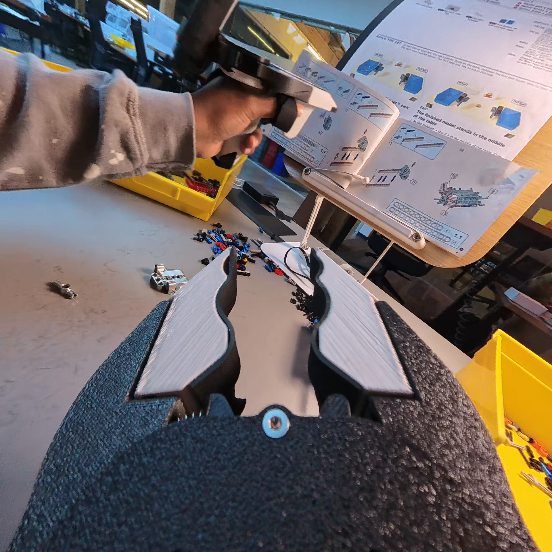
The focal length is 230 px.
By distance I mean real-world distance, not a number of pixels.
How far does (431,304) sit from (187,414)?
10.704 feet

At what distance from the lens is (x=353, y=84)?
1.066 ft

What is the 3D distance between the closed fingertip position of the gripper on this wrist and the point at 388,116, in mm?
317

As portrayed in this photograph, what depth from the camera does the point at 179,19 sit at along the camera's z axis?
4575mm

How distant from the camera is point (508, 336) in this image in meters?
0.341

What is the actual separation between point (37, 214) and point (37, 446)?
0.266m

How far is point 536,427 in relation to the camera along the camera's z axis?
0.328 metres

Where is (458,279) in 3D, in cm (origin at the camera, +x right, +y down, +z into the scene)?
(321.7, 5.8, 408.4)

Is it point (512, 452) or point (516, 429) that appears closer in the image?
point (512, 452)

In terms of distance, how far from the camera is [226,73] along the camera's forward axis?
225 mm

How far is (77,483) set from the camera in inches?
1.82

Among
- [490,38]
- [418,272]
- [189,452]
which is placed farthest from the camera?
[418,272]

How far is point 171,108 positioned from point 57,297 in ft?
0.681

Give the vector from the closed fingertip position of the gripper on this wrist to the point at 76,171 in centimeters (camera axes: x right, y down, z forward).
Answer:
(-19.4, -8.7, 7.3)

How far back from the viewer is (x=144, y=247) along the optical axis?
1.029 feet

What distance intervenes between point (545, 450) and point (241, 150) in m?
0.576

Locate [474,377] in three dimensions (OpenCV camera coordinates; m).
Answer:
(0.249, 0.127, 0.290)

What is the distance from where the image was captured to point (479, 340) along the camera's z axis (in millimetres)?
1563

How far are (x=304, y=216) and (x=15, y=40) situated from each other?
8.569 ft

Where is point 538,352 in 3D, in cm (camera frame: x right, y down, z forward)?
(156.0, 45.6, 137.7)

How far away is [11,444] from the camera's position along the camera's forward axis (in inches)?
5.18

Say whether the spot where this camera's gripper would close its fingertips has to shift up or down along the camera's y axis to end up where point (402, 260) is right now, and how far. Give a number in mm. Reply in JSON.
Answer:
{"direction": "up", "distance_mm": 112}

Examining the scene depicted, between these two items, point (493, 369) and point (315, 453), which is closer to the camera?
point (315, 453)

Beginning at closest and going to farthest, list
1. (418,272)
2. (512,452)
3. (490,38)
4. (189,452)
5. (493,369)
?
(189,452)
(493,369)
(512,452)
(490,38)
(418,272)

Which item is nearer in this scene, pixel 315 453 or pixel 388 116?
pixel 315 453

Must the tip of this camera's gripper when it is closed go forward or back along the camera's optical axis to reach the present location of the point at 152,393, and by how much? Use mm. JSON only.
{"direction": "back", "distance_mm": 91}

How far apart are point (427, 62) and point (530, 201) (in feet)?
0.802
